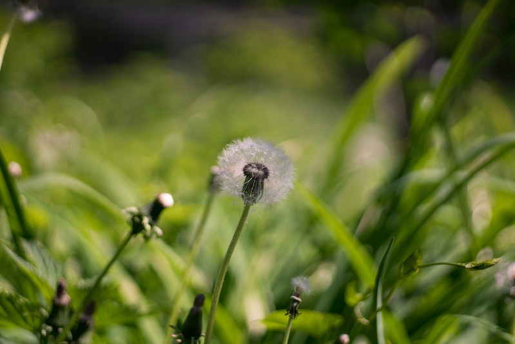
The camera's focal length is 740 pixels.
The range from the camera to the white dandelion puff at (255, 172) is 14.6 inches.
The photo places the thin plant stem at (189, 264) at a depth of 17.9 inches.
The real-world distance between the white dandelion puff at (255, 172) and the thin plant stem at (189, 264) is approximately 4.4 inches.
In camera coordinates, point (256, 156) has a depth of 15.2 inches.
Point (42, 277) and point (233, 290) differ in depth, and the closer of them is point (42, 277).
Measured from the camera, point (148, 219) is 15.6 inches away.
